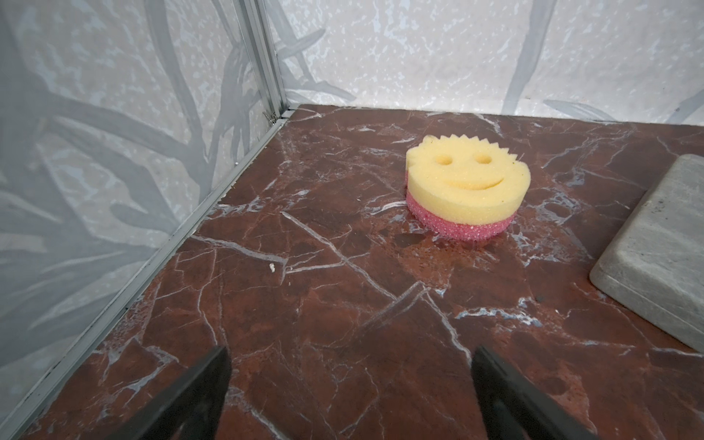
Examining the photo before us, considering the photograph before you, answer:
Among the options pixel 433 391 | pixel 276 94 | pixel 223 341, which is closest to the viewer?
pixel 433 391

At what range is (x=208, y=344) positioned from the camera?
17.4cm

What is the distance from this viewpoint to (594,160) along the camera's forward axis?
27.1 centimetres

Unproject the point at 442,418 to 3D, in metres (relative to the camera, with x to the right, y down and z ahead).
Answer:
(0.052, 0.105, 0.139)

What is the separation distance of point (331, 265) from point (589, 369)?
17.8cm

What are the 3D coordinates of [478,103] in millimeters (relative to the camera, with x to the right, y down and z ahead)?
(199, -169, 385)

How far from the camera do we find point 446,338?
0.545 feet

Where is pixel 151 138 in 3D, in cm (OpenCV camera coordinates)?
(-22.2, -8.5, 27.5)

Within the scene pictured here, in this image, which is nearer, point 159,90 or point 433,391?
point 433,391

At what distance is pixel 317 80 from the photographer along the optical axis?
1.399 ft

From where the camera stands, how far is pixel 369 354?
16.3 cm

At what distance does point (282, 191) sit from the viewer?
275mm

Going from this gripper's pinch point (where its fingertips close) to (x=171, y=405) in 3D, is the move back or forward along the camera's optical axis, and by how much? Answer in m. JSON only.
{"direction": "back", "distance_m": 0.028}

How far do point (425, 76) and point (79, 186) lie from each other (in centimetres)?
43.3

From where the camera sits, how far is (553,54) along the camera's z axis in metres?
0.325

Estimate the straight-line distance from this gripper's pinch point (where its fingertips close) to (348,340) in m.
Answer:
0.080

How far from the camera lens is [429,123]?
0.349 metres

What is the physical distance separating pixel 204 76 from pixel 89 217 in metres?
0.206

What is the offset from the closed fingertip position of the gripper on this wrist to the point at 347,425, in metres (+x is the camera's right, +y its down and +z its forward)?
(-0.001, 0.059, 0.046)

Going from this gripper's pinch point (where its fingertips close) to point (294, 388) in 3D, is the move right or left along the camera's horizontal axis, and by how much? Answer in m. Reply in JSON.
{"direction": "left", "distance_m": 0.034}

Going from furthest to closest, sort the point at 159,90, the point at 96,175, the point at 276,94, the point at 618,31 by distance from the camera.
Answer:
the point at 276,94, the point at 618,31, the point at 159,90, the point at 96,175

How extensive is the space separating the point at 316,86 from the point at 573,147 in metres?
0.378

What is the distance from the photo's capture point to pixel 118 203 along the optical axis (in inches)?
9.94

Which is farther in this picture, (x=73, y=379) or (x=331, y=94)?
(x=331, y=94)

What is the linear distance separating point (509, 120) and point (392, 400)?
0.354m

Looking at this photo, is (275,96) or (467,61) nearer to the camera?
(467,61)

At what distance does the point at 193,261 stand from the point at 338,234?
5.20 inches
